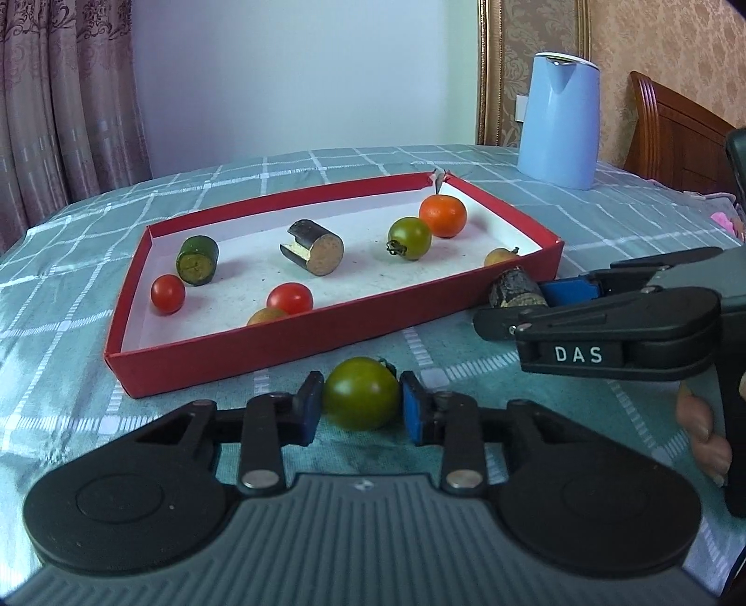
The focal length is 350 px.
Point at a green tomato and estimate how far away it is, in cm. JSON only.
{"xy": [362, 393], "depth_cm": 12.9}
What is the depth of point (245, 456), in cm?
6.8
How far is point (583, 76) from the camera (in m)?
0.385
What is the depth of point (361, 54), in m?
0.928
